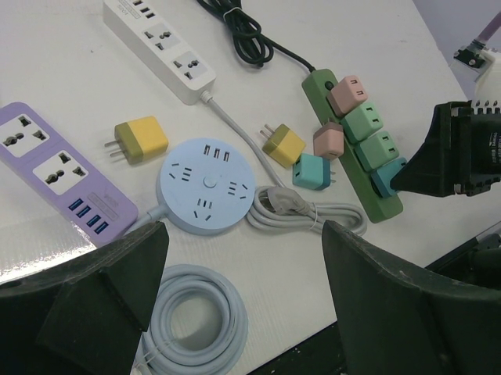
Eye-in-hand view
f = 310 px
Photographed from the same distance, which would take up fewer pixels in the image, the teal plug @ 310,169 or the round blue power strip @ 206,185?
The teal plug

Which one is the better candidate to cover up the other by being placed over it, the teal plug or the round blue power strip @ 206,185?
The round blue power strip

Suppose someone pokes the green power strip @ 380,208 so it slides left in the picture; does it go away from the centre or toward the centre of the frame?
Toward the centre

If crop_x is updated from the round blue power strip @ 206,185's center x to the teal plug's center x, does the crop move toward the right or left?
Right

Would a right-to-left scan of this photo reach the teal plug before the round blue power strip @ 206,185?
Yes

